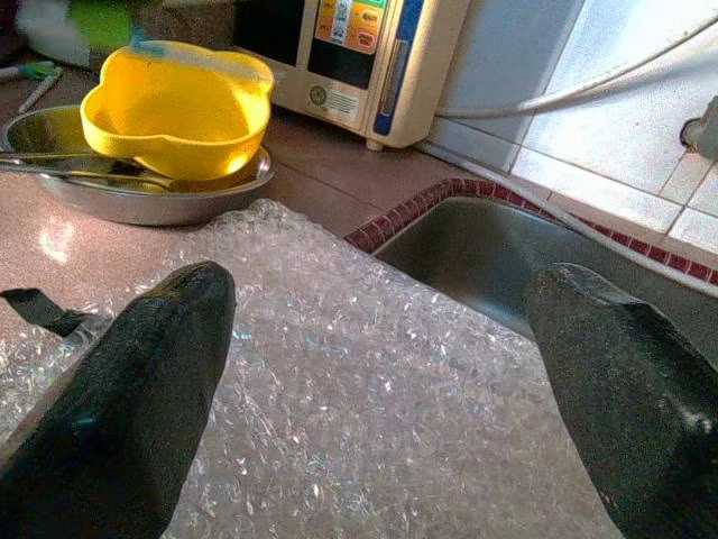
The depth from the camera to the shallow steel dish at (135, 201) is two hundred forty-one millimetres.
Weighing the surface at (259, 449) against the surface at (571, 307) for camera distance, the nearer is the surface at (571, 307).
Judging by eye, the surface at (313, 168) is four hundred seven millimetres from the camera.
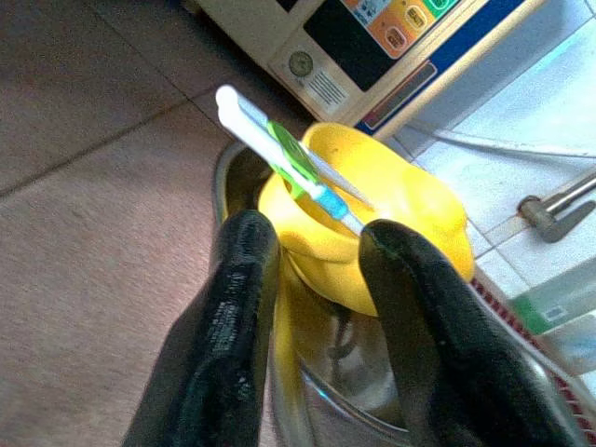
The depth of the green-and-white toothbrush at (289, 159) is one hundred twenty-nine millimetres.
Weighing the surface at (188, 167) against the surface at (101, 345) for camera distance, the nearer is the surface at (101, 345).
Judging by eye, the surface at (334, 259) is one hundred forty-nine millimetres from the camera.
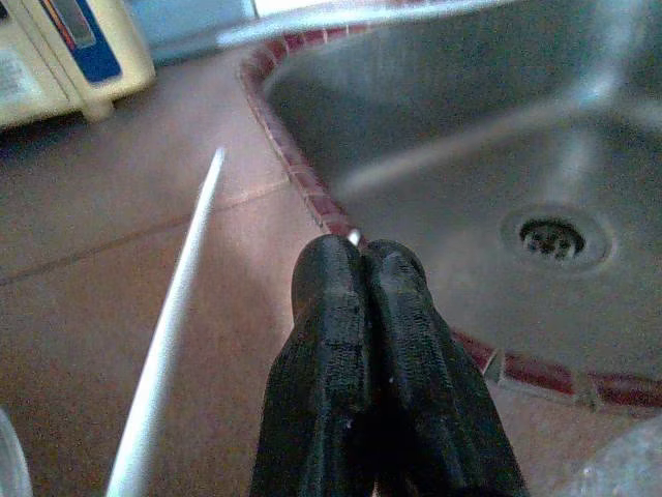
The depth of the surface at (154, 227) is one hundred seventy-six millimetres.
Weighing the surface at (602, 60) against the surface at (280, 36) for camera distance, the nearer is the surface at (280, 36).
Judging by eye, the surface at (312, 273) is eighty-eight millimetres from the camera.
